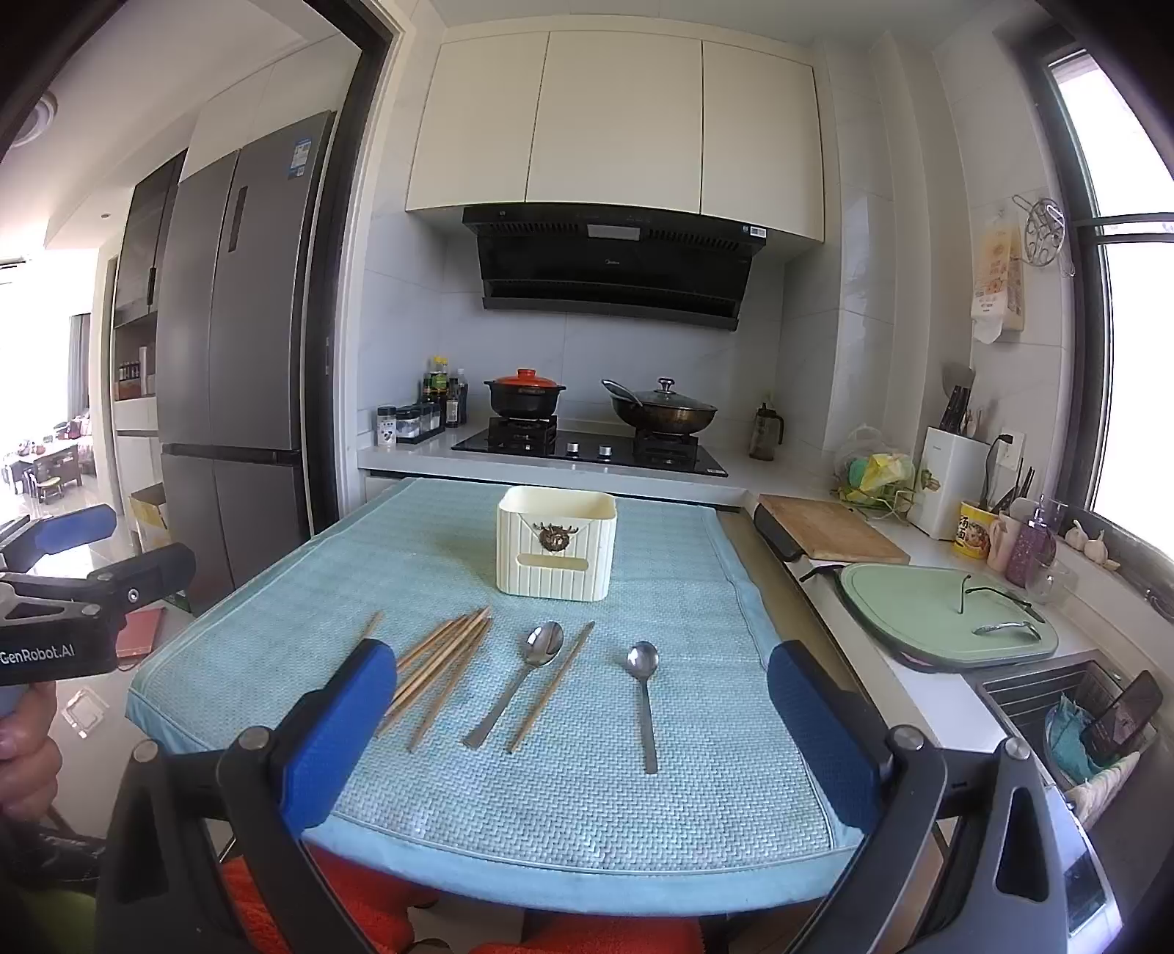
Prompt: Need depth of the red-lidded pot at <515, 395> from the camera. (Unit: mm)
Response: 1271

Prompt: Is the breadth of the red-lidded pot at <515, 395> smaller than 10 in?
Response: yes

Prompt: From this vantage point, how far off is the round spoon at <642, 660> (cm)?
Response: 47.4

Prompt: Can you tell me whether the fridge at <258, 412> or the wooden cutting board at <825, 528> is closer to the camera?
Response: wooden cutting board

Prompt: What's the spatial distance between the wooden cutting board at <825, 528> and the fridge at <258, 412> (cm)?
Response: 145.6

